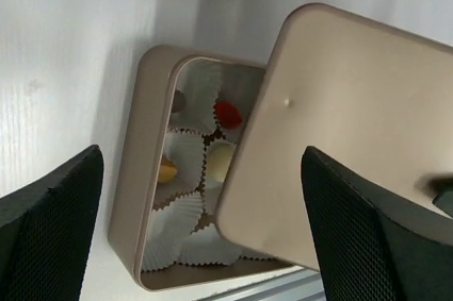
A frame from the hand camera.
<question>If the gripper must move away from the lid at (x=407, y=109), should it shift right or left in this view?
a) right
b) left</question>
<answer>b)</answer>
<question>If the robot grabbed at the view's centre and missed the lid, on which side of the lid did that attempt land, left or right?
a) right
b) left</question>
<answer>b)</answer>
